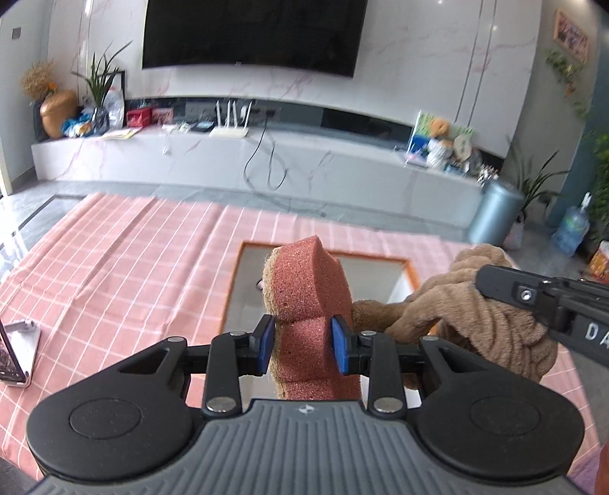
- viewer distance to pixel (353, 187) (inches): 59.9
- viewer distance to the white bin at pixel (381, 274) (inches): 14.6
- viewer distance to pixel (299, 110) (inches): 59.6
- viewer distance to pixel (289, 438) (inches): 2.0
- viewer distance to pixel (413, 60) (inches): 50.0
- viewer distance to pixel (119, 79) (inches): 50.6
